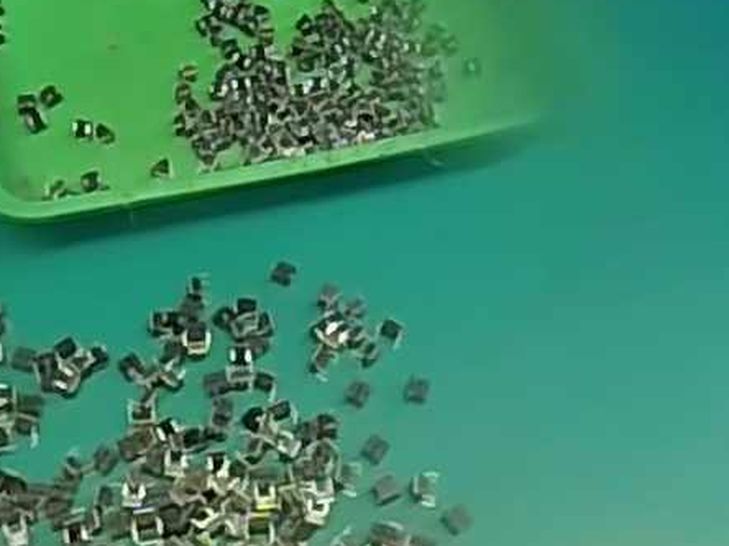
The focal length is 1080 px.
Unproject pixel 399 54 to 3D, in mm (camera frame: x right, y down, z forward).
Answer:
(13, -79, 389)

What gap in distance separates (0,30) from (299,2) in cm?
10.8

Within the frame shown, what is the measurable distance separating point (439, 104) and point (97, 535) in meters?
0.188

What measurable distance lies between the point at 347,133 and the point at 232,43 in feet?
0.179

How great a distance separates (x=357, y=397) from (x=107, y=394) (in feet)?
0.240

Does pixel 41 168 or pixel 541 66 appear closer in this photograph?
pixel 41 168

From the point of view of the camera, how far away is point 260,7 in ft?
1.271

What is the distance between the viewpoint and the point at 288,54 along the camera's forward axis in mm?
379

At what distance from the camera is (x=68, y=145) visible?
0.353 meters

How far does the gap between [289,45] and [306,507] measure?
6.61 inches

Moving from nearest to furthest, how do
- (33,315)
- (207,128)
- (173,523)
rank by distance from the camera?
(173,523) → (33,315) → (207,128)

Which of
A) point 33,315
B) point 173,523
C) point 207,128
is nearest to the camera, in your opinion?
point 173,523

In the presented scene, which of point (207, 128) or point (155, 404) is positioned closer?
point (155, 404)

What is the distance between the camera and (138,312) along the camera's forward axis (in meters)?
0.325

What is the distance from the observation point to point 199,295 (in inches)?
13.03

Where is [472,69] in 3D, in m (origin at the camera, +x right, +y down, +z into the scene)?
(0.039, -0.074, 0.393)

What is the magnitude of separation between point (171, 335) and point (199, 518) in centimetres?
5.8

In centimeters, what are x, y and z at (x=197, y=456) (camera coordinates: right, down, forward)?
(-4.7, 5.1, 30.1)

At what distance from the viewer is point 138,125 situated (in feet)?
1.185

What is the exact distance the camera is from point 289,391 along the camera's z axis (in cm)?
31.9

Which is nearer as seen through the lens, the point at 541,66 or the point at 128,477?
the point at 128,477

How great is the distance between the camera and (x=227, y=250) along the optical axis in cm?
34.0

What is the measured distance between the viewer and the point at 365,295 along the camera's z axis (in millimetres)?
337
